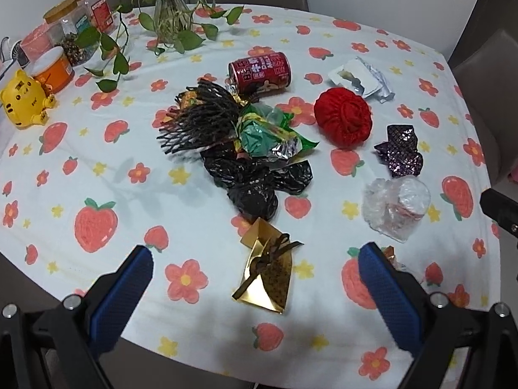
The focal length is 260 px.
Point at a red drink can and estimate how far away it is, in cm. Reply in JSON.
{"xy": [260, 71], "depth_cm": 37.6}
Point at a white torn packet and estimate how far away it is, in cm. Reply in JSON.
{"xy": [363, 82], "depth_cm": 41.1}
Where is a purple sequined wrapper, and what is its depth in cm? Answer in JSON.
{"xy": [401, 151], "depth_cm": 34.0}
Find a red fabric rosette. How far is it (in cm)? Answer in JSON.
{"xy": [344, 118], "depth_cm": 32.2}
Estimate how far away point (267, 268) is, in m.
0.245
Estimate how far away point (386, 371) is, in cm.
21.7
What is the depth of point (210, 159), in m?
0.315
